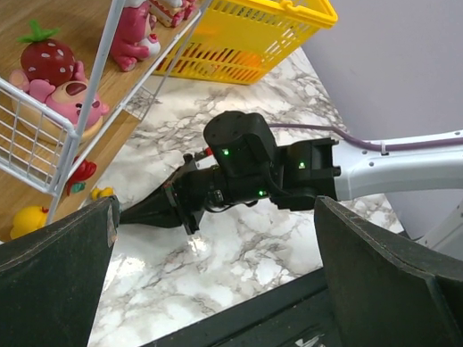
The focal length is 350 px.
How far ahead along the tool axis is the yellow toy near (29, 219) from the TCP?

11.1 cm

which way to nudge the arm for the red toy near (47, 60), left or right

left

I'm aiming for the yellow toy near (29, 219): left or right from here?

left

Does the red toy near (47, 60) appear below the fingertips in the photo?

no

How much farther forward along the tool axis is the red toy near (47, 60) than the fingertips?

10.2 cm

